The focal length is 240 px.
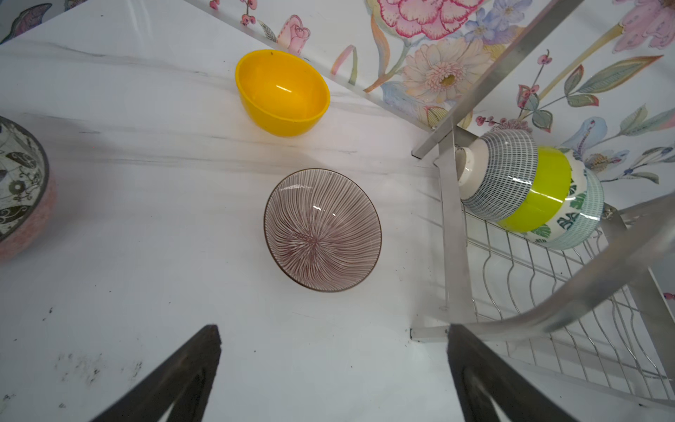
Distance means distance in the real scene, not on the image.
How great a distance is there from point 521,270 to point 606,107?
0.306 metres

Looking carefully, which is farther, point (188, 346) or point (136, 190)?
point (136, 190)

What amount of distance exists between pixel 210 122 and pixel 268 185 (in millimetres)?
104

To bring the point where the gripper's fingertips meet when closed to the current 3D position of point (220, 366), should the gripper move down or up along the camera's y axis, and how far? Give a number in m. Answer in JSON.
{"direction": "down", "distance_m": 0.074}

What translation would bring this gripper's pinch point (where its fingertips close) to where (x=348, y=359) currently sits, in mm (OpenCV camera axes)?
(14, 91, 138)

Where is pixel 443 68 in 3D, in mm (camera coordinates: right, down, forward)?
(188, -222, 409)

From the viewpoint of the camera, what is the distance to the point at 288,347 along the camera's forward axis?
219mm

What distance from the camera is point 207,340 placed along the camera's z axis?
0.087m

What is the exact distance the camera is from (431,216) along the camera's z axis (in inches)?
13.93

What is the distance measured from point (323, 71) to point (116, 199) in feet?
1.224

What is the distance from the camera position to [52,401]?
159 mm

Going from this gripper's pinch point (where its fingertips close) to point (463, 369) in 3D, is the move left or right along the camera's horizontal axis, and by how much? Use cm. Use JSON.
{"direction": "right", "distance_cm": 4.7}

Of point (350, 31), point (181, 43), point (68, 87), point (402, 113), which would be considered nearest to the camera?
point (68, 87)

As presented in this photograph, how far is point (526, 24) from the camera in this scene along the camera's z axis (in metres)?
0.344

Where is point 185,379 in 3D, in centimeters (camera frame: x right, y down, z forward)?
(-4.6, 5.1, 7.4)

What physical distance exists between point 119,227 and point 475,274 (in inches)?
16.56

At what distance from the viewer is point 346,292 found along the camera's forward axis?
262 millimetres

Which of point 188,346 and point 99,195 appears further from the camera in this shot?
point 99,195

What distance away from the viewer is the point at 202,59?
33.0cm

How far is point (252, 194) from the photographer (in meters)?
0.272

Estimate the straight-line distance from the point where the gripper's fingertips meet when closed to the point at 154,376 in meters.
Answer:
0.057

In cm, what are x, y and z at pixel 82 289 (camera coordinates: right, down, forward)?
(-20.0, 6.2, 18.8)

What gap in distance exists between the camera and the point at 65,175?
21.6 centimetres

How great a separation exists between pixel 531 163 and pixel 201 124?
380 mm

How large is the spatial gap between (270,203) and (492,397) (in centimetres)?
18.4

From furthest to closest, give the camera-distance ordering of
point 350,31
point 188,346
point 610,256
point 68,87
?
point 350,31 → point 68,87 → point 610,256 → point 188,346

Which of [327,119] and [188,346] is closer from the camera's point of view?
[188,346]
